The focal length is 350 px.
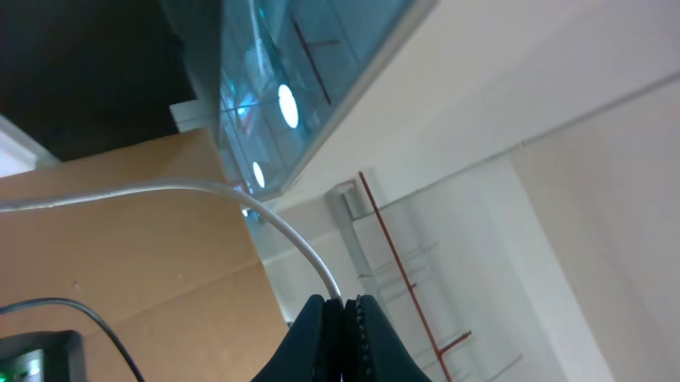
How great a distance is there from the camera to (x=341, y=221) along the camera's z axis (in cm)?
405.1

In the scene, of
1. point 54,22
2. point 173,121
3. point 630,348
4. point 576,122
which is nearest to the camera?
point 54,22

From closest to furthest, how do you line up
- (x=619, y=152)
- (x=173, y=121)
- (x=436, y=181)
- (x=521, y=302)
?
(x=173, y=121) < (x=619, y=152) < (x=521, y=302) < (x=436, y=181)

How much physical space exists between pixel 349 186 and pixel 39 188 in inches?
126.06

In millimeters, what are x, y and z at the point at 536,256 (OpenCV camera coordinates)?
(1294, 434, 2296)

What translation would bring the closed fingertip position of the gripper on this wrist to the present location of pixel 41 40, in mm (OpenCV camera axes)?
(-526, -298, 504)

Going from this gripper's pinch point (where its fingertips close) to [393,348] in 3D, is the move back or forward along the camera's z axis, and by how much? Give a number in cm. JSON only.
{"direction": "back", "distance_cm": 3.1}

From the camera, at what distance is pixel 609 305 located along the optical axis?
6.319 feet

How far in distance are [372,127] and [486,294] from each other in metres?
1.988

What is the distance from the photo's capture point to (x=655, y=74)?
1359mm

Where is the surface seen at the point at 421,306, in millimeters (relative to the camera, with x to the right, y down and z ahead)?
(818, 1195, 3587)

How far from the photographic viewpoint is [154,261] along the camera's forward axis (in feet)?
2.841

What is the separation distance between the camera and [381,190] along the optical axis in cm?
358.6

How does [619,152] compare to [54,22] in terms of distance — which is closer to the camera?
[54,22]

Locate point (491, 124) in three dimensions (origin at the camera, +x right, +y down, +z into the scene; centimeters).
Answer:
(92.1, -41.5, 213.2)

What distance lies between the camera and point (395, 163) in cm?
310.2

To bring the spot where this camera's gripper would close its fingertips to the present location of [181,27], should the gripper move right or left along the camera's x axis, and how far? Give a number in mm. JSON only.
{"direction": "left", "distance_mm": 343}

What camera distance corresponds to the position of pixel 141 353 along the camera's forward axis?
0.810 metres

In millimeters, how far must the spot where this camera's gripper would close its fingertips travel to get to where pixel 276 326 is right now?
921

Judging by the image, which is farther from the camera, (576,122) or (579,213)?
(579,213)

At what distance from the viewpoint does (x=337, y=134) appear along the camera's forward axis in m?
1.679

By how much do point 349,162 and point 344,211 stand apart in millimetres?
1678

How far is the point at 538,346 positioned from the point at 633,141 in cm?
173.6

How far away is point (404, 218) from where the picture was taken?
12.188 ft

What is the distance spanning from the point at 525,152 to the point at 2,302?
2344mm

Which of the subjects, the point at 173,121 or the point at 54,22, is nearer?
the point at 54,22

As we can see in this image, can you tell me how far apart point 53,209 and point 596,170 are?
219.4 cm
